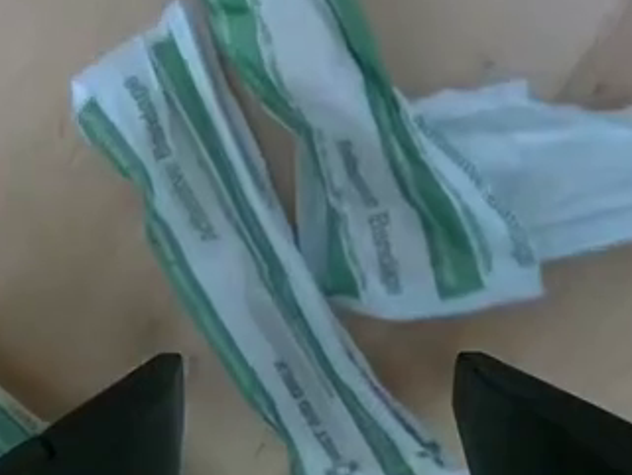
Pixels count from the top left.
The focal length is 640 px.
Operator: Which word wrongly describes where the white-green packet at 416,249 is relative to the white packet at 162,121, right or left?
Robot: left
Operator: Which way, right or left in the camera's view, would the white packet at 162,121 move if kicked on the side turned toward the white-green packet at 416,249?
Robot: left
